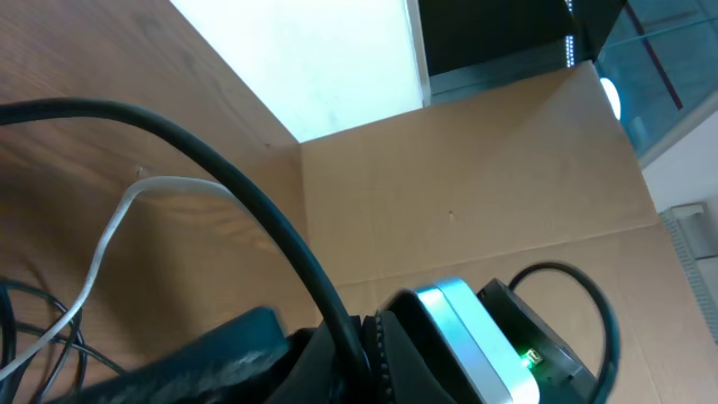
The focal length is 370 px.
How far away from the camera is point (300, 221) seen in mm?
910

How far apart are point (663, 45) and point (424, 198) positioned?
95.02 inches

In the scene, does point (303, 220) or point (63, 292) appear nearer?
point (63, 292)

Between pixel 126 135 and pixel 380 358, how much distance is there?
18.18 inches

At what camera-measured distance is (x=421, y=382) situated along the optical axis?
0.202 ft

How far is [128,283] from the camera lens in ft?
1.26

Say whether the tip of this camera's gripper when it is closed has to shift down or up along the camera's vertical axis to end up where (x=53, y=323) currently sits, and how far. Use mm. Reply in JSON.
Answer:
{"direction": "down", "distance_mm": 69}

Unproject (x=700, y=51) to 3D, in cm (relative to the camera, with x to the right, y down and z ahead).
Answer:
(197.1, -88.0, 210.3)

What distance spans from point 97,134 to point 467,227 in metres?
0.71

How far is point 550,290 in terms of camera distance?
2.499ft

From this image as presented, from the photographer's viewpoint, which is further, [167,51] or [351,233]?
[351,233]

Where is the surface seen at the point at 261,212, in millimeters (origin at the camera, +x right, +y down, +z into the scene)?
(-21, 2, 76)

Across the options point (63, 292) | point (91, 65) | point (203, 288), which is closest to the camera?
point (63, 292)

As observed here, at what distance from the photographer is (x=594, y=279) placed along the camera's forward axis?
74.9 cm

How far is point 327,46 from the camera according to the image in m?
0.71

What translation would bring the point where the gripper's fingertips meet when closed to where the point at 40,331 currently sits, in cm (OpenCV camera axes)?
(-26.1, 7.2, 19.9)

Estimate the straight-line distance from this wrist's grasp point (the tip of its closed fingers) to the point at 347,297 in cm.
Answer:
80.2

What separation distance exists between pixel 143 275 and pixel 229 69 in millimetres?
457

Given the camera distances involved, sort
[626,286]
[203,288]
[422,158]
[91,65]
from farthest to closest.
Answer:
[422,158]
[626,286]
[203,288]
[91,65]

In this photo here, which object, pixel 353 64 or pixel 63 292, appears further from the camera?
pixel 353 64

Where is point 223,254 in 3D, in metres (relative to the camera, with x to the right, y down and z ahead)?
(-0.215, 0.081, 0.566)

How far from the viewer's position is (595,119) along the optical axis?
84.0 cm

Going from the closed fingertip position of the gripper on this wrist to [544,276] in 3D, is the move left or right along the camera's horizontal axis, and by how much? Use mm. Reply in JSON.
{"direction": "right", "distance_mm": 391}

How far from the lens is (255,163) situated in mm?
739

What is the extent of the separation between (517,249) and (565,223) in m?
0.12

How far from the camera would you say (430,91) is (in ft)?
2.98

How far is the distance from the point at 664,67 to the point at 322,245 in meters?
2.58
